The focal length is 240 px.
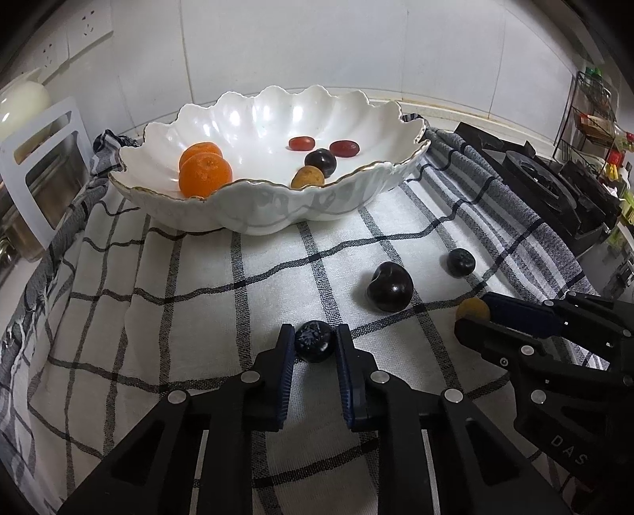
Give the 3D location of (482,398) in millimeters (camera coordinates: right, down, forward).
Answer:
(96, 74, 100)

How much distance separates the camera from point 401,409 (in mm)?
62

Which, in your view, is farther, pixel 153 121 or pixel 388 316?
pixel 153 121

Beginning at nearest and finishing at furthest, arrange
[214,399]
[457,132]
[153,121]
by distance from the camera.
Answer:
[214,399] → [457,132] → [153,121]

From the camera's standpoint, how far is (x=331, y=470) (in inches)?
3.33

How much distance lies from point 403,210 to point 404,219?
0.012 meters

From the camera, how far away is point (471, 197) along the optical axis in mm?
204

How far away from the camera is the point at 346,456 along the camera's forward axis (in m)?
0.089

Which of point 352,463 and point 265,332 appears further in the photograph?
point 265,332

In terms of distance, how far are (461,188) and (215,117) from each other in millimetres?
306

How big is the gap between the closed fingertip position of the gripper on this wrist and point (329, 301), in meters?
0.022

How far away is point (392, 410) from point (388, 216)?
16.1 cm

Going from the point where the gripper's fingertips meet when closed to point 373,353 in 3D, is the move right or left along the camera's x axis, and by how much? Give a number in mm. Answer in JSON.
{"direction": "right", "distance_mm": 32}

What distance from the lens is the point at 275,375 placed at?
82 mm

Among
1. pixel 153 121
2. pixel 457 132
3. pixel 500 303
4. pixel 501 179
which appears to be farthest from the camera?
pixel 153 121

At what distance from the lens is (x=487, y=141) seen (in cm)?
21.2

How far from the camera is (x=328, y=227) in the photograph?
18.3 centimetres

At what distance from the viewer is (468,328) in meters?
0.109

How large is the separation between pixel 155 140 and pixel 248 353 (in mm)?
239

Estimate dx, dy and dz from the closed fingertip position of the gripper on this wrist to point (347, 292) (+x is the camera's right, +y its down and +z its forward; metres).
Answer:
(0.021, -0.020, 0.016)

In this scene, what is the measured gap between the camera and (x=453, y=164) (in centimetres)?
22.3

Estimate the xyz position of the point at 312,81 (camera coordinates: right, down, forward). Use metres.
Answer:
(-0.002, -0.284, 0.290)

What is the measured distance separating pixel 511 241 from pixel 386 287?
145 millimetres

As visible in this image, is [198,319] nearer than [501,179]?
Yes

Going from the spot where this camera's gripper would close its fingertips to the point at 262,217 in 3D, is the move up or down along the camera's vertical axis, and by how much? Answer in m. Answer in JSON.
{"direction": "up", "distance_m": 0.061}

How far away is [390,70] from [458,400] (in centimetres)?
44.0

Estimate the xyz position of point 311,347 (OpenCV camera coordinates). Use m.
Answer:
(-0.001, 0.039, 0.116)
